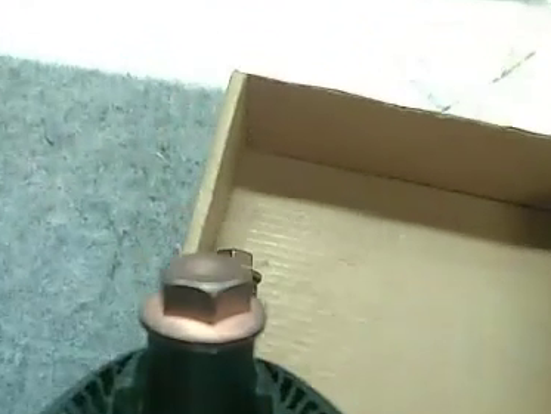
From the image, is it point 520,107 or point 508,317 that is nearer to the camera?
point 508,317

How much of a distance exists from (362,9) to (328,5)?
0.051 feet

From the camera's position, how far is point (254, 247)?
25.5cm

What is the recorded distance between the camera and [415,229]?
0.27 metres

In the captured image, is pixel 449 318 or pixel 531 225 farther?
pixel 531 225

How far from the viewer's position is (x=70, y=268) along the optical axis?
0.24 metres

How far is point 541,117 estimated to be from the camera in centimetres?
29.7

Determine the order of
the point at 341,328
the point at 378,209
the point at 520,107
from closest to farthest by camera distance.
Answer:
the point at 341,328, the point at 378,209, the point at 520,107

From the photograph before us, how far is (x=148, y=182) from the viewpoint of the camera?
263 millimetres

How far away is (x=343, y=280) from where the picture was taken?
10.00 inches

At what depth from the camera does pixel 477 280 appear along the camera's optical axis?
26.1 cm

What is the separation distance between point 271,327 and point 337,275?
0.03m

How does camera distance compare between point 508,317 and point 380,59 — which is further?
point 380,59

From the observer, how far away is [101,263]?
24.7cm

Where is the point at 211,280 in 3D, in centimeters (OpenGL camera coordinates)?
(-1.0, -1.2, -10.4)

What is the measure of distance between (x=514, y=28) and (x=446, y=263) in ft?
0.41

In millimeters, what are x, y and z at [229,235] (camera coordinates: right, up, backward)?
(-18, -11, -256)

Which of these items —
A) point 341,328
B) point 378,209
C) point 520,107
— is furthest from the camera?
point 520,107

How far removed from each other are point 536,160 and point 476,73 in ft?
0.23

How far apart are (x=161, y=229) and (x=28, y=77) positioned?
89mm

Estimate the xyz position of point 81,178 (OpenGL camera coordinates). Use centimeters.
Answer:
(-7.7, 1.1, -26.1)

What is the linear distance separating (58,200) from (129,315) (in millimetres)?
55

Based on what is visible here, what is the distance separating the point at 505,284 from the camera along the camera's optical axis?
261 mm
